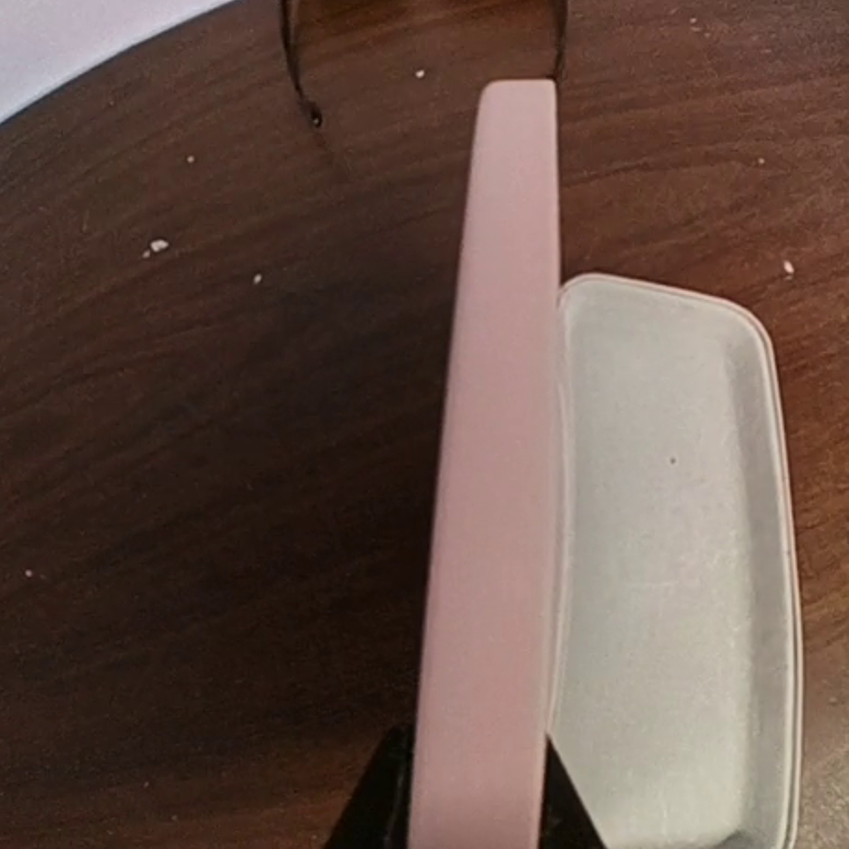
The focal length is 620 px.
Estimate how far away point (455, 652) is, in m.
0.065
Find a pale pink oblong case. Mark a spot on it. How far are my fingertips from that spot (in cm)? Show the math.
Where the fingertips would meet: at (464, 752), depth ≈ 9.3 cm
Pale pink oblong case: at (476, 790), depth ≈ 5.9 cm
Forward = object depth - fingertip depth = 5.9 - 9.3 = -3.4 cm
Right of the fingertips ≈ 0.1 cm
Down from the fingertips ≈ -1.4 cm
Total distance = √(forward² + right² + down²) = √((-3.4)² + 0.1² + (-1.4)²) = 3.7 cm
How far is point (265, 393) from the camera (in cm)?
20.8
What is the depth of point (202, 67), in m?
0.273
